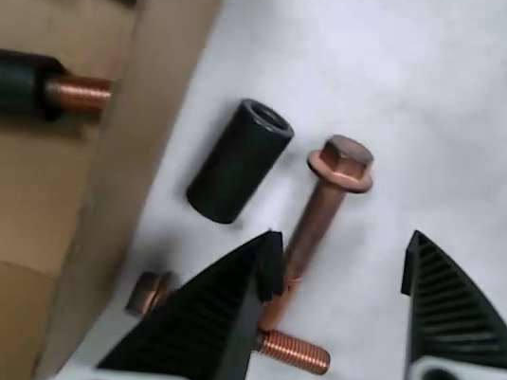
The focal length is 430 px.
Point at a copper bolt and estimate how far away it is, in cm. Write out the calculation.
Position in the image: (74, 94)
Opposite edges: (76, 111), (78, 76)
Size in pixels = sqrt((78 - 76)**2 + (111 - 76)**2) = 35 px
Actual size ~ 1.0 cm
Distance = focal length * actual size / size in pixels = 430 * 1.0 / 35 = 12.3 cm
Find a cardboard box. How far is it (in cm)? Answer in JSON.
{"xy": [77, 180], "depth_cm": 14.4}
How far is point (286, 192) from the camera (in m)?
0.143
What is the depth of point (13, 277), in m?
0.151
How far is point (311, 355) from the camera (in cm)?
15.8
